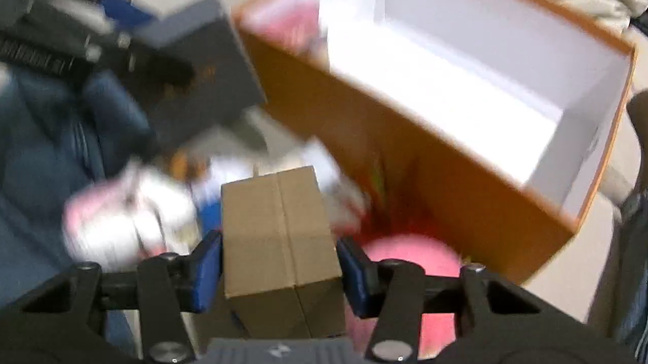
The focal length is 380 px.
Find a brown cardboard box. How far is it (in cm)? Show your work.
Position in the image: (281, 265)
Edge pixels: (224, 260), (335, 250)
Size in the image = sqrt((335 - 224)^2 + (260 - 250)^2) = 111 px
True size: about 3.4 cm
Depth = focal length * true size / size in the image = 380 * 3.4 / 111 = 11.6 cm
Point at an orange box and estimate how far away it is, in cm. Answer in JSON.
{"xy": [486, 95], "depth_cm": 34.5}
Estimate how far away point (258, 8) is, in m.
0.33
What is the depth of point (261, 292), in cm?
10.4
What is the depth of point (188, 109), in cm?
24.7
